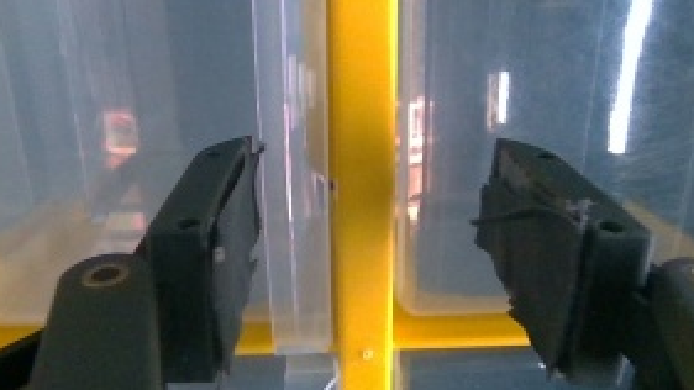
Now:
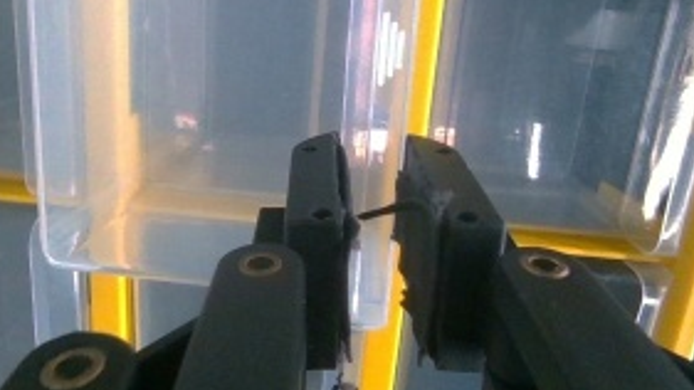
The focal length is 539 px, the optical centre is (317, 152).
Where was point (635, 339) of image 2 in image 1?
on the gripper
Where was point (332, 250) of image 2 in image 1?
on the gripper
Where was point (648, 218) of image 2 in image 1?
out of view
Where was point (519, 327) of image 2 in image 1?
on the gripper
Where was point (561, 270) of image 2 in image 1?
on the gripper
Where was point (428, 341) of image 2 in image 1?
on the gripper
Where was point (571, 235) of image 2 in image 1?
hidden
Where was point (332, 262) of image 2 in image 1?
on the gripper
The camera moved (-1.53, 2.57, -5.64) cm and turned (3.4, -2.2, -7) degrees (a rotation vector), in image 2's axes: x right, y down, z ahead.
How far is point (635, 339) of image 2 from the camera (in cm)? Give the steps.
In image 1: it moves with the camera, so can't triangulate
Depth ≈ 5.7 cm
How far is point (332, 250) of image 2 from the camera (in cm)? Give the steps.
In image 1: it moves with the camera, so can't triangulate
Depth ≈ 7.9 cm
